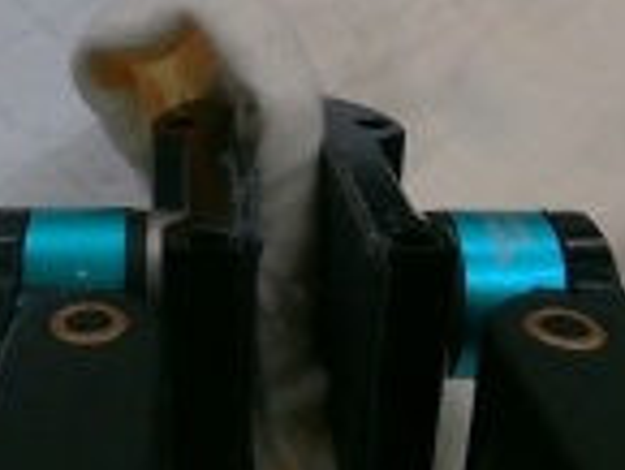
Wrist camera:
- folded cloth pixel: (596, 6)
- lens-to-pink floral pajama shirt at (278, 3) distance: not in frame
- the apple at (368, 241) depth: not visible
